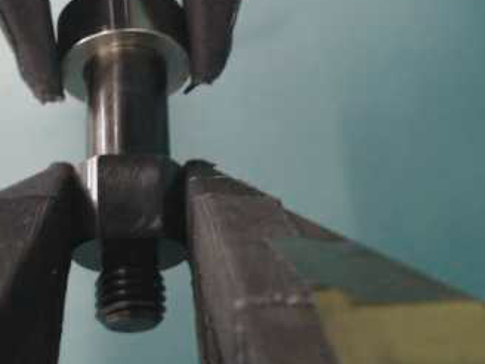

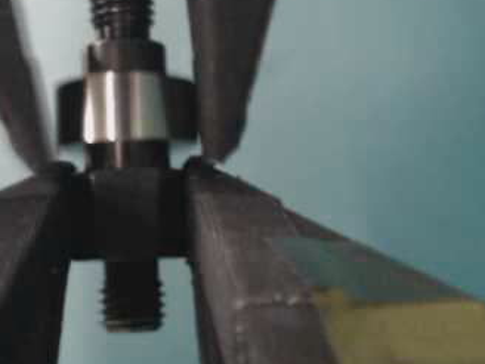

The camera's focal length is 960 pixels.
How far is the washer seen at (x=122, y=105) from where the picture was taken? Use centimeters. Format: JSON {"result_cm": 14.9}
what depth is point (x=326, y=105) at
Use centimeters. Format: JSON {"result_cm": 29.3}
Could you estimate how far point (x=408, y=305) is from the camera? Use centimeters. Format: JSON {"result_cm": 9.4}
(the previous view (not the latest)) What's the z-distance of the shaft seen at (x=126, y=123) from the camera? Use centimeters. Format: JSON {"result_cm": 14.7}
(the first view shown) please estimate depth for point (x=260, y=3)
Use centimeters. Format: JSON {"result_cm": 31.4}
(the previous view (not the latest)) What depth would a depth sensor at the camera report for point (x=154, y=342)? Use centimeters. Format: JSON {"result_cm": 26.3}
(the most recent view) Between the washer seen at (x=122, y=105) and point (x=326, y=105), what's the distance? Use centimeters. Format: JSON {"result_cm": 15.1}
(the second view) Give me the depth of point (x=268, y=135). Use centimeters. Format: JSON {"result_cm": 28.9}
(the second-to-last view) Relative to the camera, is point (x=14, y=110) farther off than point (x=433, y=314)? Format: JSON {"result": true}
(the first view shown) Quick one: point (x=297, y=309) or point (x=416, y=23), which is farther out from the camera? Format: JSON {"result": "point (x=416, y=23)"}
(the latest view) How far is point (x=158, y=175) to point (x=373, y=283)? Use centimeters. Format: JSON {"result_cm": 5.5}
